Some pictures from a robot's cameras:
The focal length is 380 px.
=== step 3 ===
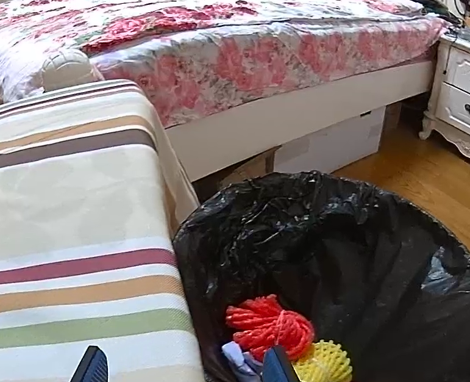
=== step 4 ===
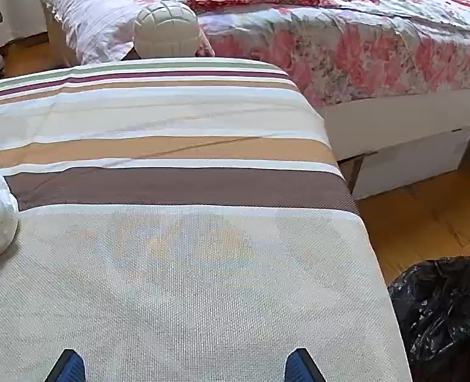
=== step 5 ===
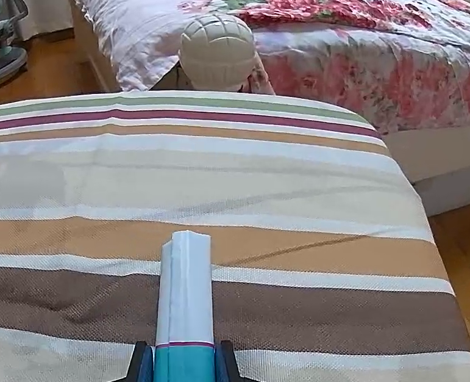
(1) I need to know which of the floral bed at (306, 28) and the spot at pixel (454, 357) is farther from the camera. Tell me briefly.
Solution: I'd go with the floral bed at (306, 28).
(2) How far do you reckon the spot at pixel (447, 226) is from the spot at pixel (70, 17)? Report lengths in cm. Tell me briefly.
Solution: It's about 254.5 cm.
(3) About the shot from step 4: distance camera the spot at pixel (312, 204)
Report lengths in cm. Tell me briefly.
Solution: 18.0 cm, roughly.
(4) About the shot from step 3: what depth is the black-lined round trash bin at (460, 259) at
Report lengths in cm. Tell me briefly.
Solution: The black-lined round trash bin at (460, 259) sits about 29.0 cm away.
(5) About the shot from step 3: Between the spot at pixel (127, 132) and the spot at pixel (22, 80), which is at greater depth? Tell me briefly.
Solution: My answer is the spot at pixel (22, 80).
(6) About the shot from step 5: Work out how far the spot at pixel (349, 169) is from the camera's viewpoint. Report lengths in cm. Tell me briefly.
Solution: Approximately 21.2 cm.
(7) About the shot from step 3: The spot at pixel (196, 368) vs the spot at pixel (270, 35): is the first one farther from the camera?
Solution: no
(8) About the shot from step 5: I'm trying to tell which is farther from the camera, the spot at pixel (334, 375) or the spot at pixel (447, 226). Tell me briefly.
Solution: I'd go with the spot at pixel (447, 226).
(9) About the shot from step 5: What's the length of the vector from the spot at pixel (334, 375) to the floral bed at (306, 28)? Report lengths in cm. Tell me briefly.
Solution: Straight line: 51.3 cm.
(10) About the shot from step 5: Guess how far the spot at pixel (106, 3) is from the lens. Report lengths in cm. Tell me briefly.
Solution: Around 70.0 cm.
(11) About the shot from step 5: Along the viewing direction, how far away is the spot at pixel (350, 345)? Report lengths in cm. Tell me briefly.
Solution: Looks like 12.6 cm.
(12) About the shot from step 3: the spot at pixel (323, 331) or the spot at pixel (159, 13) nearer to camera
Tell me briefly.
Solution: The spot at pixel (323, 331), it seems.
